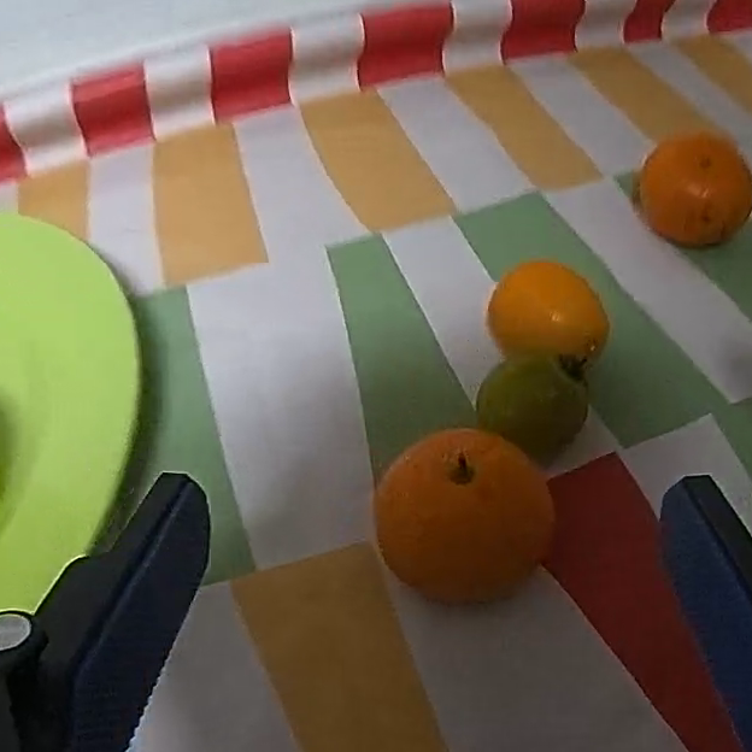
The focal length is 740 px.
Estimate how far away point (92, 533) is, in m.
0.157
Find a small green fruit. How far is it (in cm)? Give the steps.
Location: (530, 404)
Edge pixels: (487, 376), (579, 431)
Size in the image = sqrt((579 - 487)^2 + (431 - 376)^2) = 107 px
Real size ≈ 2.8 cm
Depth = focal length * real size / size in the image = 740 * 2.8 / 107 = 19.4 cm
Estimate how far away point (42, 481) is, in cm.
17.5
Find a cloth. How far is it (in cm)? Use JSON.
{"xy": [323, 679], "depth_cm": 15.0}
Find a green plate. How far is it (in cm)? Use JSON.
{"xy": [22, 317], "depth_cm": 22.3}
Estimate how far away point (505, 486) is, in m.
0.153
